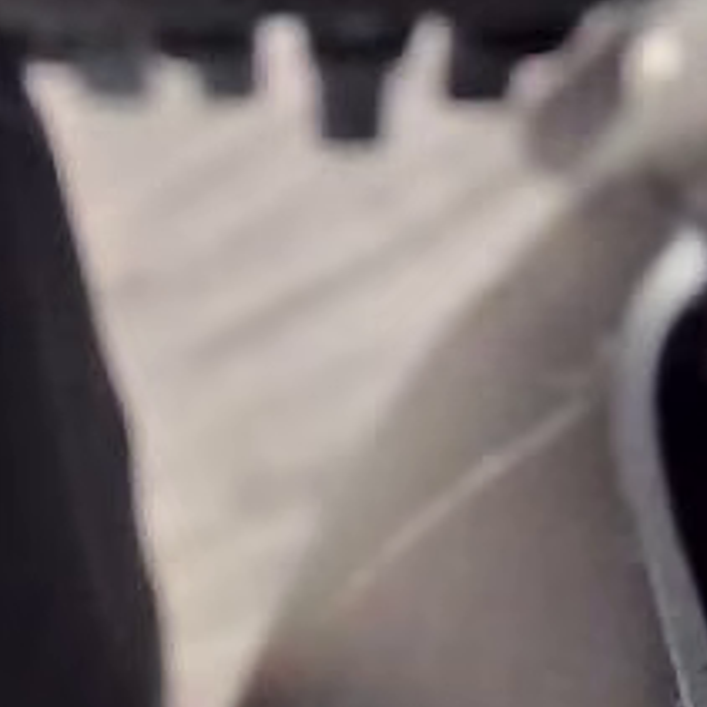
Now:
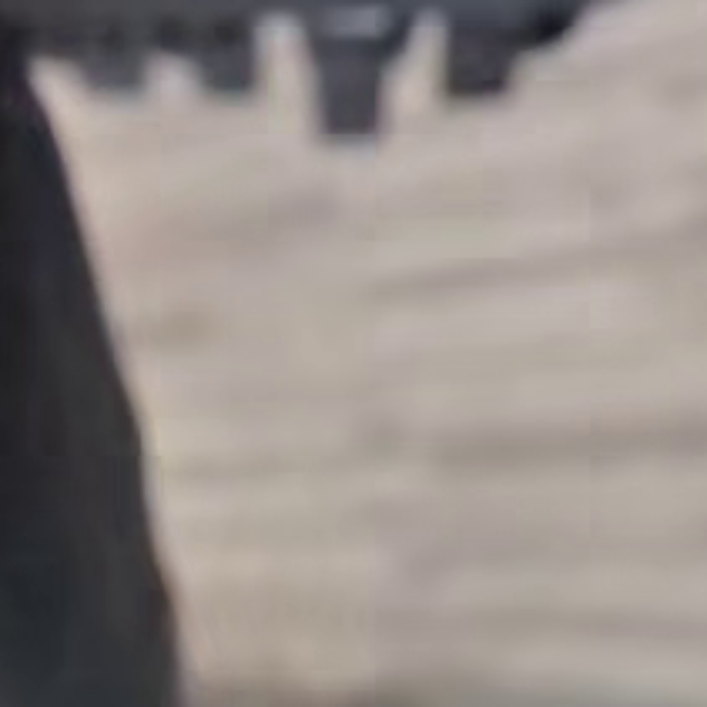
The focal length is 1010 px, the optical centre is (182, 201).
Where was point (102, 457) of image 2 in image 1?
on the gripper
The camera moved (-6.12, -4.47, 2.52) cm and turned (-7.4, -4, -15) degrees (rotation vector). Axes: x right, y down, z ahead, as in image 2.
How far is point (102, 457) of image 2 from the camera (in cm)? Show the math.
In image 1: it moves with the camera, so can't triangulate
Depth: about 7.3 cm
